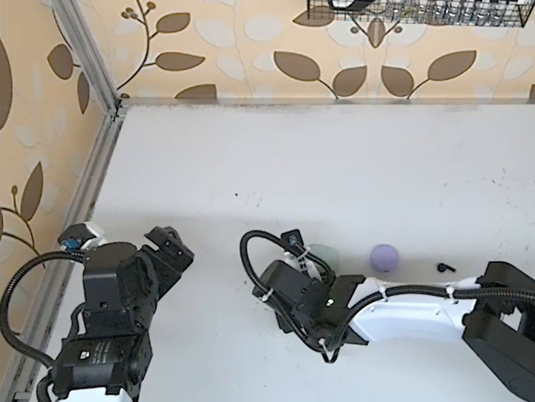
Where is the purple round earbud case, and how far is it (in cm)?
(383, 258), 97.3 cm
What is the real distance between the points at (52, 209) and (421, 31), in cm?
79.7
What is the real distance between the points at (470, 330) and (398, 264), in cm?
46.2
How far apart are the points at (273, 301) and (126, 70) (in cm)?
74.0
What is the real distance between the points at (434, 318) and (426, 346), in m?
0.047
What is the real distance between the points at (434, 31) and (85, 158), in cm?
78.7
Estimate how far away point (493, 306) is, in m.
0.557
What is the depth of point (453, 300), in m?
0.560
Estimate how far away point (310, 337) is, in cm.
71.2
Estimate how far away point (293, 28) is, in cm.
111.4
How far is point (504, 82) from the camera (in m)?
1.223
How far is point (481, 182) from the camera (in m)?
1.089
